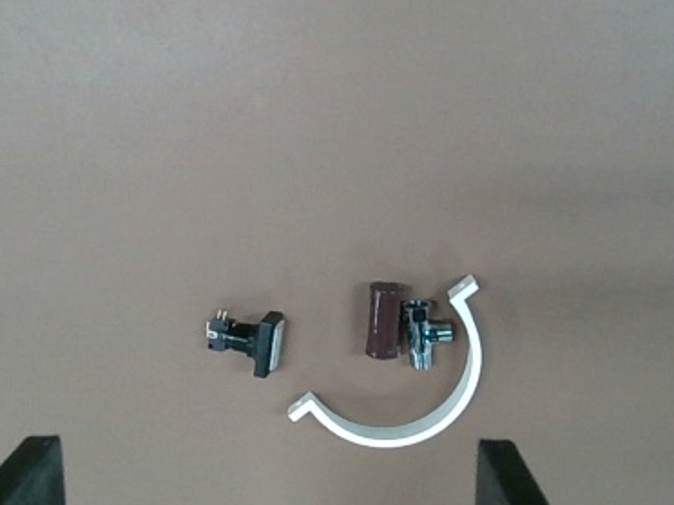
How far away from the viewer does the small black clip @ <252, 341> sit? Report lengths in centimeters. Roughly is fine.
60cm.
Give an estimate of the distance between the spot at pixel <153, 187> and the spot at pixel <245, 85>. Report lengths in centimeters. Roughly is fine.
12cm.
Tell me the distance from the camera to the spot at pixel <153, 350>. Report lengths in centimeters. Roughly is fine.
63cm.
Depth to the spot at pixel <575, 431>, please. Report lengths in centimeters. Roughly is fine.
64cm.
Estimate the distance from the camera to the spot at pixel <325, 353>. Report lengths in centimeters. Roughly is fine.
63cm.
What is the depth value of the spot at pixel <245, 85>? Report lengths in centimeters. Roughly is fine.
58cm.
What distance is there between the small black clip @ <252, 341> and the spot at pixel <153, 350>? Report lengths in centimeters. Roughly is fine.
10cm.
